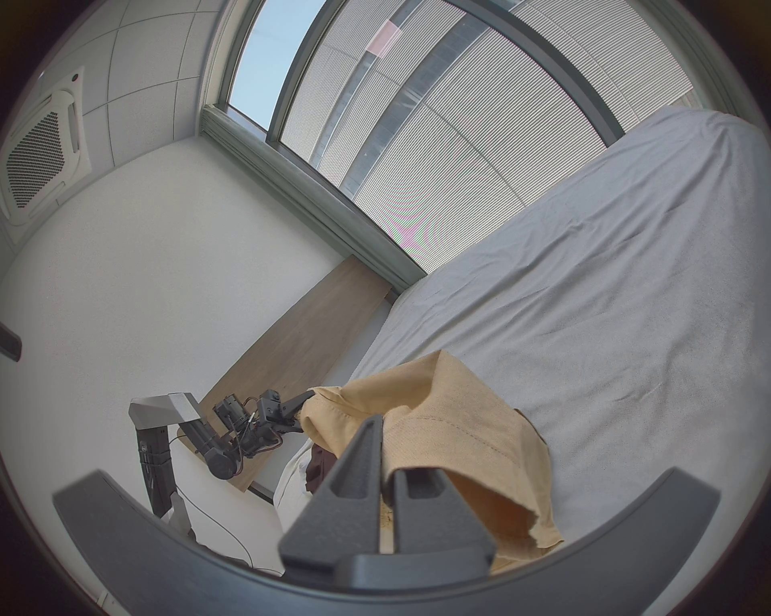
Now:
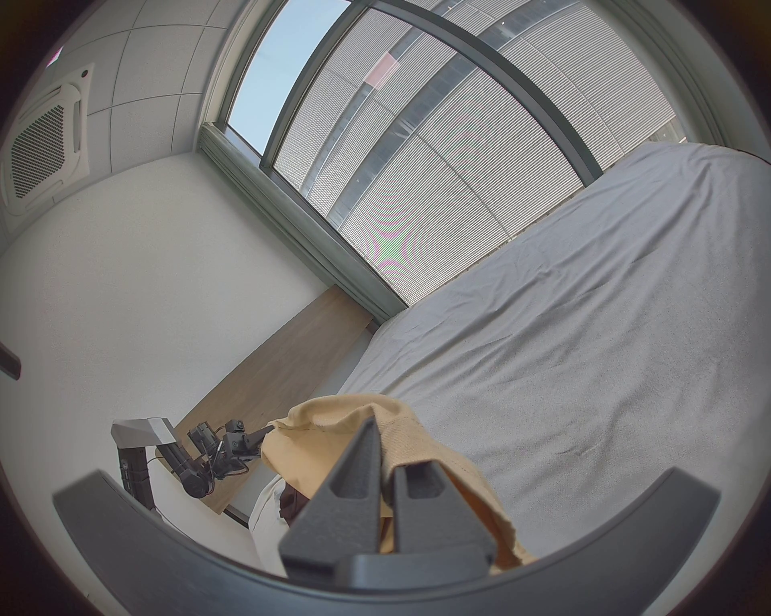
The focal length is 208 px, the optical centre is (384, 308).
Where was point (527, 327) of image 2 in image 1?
[564, 278]
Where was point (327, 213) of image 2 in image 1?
[338, 185]
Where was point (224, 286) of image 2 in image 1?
[239, 263]
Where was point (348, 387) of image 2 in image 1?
[371, 355]
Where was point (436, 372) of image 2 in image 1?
[467, 331]
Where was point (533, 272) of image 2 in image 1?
[563, 228]
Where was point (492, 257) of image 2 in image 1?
[515, 218]
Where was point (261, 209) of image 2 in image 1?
[271, 184]
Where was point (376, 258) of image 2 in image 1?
[393, 226]
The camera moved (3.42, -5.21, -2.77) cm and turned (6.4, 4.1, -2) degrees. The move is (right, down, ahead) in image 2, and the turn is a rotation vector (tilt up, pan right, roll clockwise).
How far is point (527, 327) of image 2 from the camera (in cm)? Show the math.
Match in image 1: (564, 278)
Lens distortion: too large to triangulate
Estimated depth: about 41.4 cm
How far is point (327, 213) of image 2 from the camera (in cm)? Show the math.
Match in image 1: (338, 185)
Lens distortion: too large to triangulate
Estimated depth: about 145.2 cm
